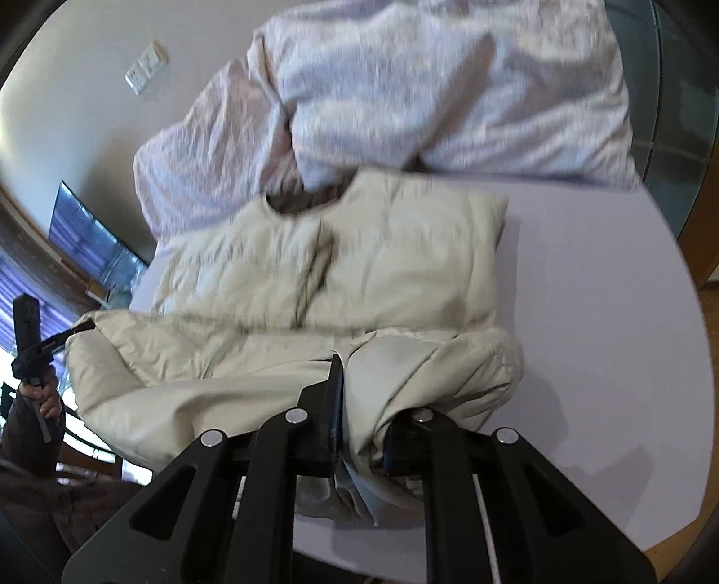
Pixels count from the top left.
Is point (383,494) more than 20 cm from where the picture was taken? (Y/N) N.
I need to know if point (198,150) is closer than 100 cm to the camera. (Y/N) Y.
In this picture, how far from the camera is point (227,114)? Approximately 39.5 cm.
Work out how far point (308,111) is from the camera's viewpoint. Approximately 36.3 cm.
what depth is point (519,253) at Approximately 24.5 cm.
Depth comparison between point (262,70) and point (366,411): which is farther? Point (262,70).
Roughly how far is point (227,114) from point (383,494) in the actual scene? Approximately 56.9 cm.
